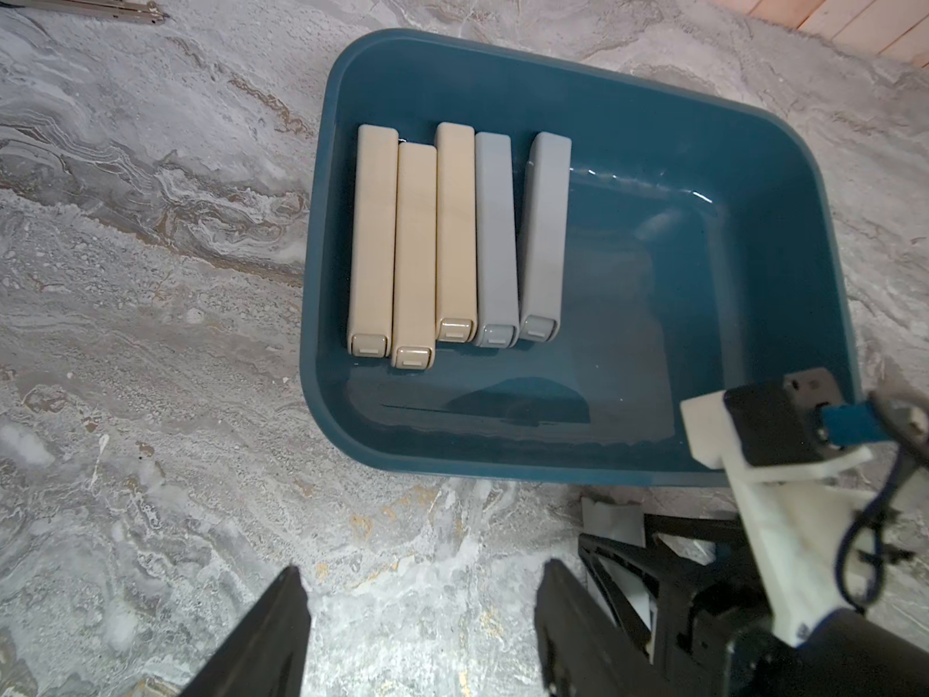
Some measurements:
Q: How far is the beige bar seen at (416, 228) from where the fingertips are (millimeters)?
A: approximately 200mm
